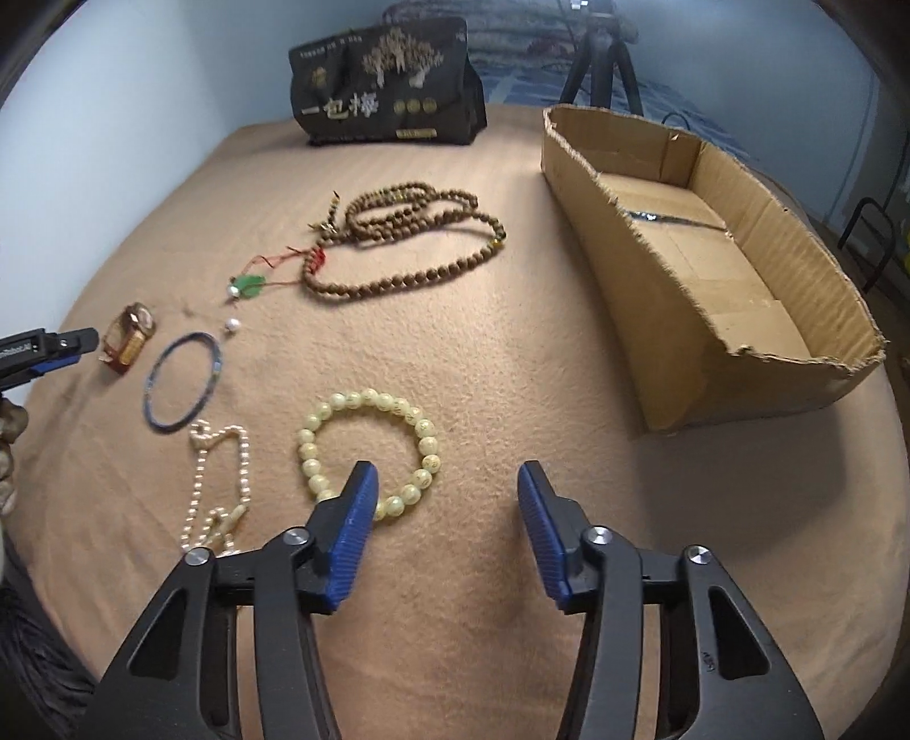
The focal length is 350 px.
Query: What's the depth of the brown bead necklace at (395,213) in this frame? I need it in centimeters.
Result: 22.2
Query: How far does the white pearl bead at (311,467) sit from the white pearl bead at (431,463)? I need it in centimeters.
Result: 5.2
